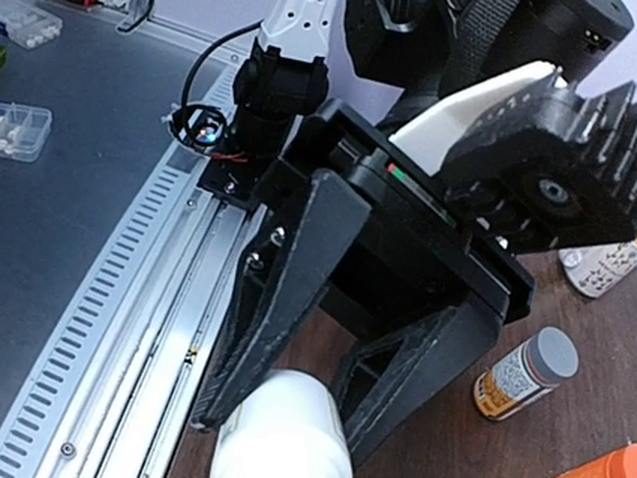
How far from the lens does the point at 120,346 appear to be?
0.39 m

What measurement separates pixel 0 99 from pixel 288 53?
0.34 meters

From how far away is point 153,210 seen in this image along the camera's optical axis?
48.7cm

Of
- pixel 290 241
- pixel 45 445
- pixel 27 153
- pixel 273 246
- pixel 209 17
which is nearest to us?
pixel 290 241

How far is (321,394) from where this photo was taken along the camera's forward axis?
12.6 cm

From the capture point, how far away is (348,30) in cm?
26.9

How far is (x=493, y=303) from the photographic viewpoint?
15.7cm

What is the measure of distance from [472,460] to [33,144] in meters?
0.54

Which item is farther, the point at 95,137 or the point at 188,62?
the point at 188,62

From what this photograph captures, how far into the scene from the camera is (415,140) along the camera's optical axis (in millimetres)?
159

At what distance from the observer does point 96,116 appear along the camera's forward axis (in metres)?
0.54

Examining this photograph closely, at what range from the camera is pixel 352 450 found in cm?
13.4

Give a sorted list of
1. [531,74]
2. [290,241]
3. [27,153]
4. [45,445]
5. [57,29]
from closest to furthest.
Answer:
[531,74], [290,241], [45,445], [27,153], [57,29]

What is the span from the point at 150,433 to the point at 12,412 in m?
0.11

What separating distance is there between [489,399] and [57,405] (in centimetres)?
39.1

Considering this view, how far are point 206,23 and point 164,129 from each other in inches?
9.60

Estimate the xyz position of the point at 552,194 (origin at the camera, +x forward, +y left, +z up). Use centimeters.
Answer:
(10.2, -5.1, 1.0)

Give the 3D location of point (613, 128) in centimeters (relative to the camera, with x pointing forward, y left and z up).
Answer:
(8.5, -5.7, 2.1)

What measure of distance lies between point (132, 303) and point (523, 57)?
0.36 metres

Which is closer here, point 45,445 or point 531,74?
point 531,74

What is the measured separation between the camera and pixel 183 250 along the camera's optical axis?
0.47 meters

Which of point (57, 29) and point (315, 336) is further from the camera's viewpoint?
point (57, 29)

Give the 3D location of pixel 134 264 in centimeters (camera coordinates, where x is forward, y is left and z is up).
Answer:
(44.1, 16.7, -2.3)
